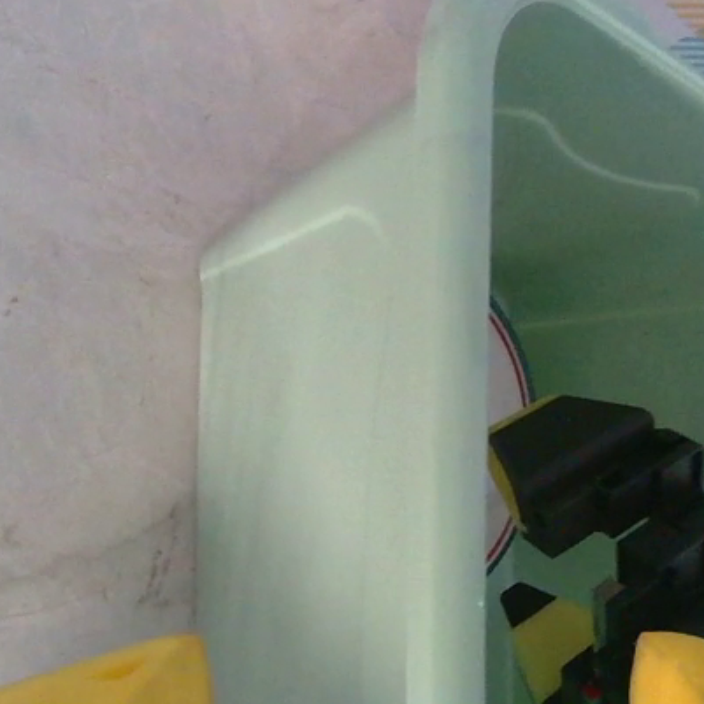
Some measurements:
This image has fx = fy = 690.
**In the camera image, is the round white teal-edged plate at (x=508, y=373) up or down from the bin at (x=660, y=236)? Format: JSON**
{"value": "down"}

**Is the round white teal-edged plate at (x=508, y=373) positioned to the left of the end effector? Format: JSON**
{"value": false}

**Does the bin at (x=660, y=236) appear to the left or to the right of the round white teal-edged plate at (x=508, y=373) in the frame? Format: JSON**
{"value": "right"}

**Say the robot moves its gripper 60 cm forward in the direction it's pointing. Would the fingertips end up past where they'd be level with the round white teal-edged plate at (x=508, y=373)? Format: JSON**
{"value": true}

